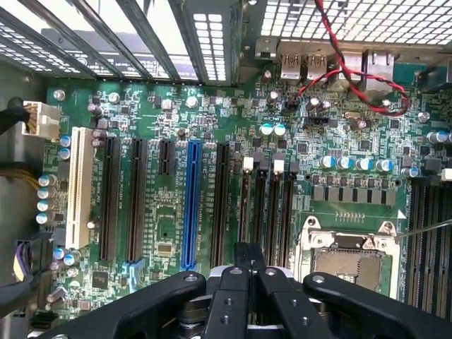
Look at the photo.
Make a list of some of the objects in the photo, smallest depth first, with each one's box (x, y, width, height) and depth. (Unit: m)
1. white PCI slot: [66, 127, 28, 122], 0.192 m
2. cylindrical capacitor: [427, 131, 20, 13], 0.194 m
3. cylindrical capacitor: [401, 167, 19, 11], 0.195 m
4. cylindrical capacitor: [375, 160, 18, 12], 0.195 m
5. cylindrical capacitor: [355, 158, 16, 13], 0.195 m
6. cylindrical capacitor: [336, 156, 16, 14], 0.196 m
7. cylindrical capacitor: [259, 123, 14, 13], 0.196 m
8. cylindrical capacitor: [319, 155, 16, 14], 0.196 m
9. black expansion slot: [126, 138, 22, 124], 0.197 m
10. black RAM slot: [210, 143, 20, 124], 0.198 m
11. cylindrical capacitor: [35, 210, 20, 15], 0.199 m
12. blue PCI slot: [181, 140, 21, 130], 0.199 m
13. cylindrical capacitor: [59, 136, 12, 12], 0.199 m
14. cylindrical capacitor: [37, 186, 19, 13], 0.199 m
15. black RAM slot: [159, 140, 16, 35], 0.199 m
16. cylindrical capacitor: [63, 251, 18, 15], 0.200 m
17. cylindrical capacitor: [59, 148, 12, 12], 0.200 m
18. black expansion slot: [99, 137, 22, 124], 0.201 m
19. cylindrical capacitor: [38, 174, 19, 13], 0.201 m
20. cylindrical capacitor: [47, 287, 19, 17], 0.204 m

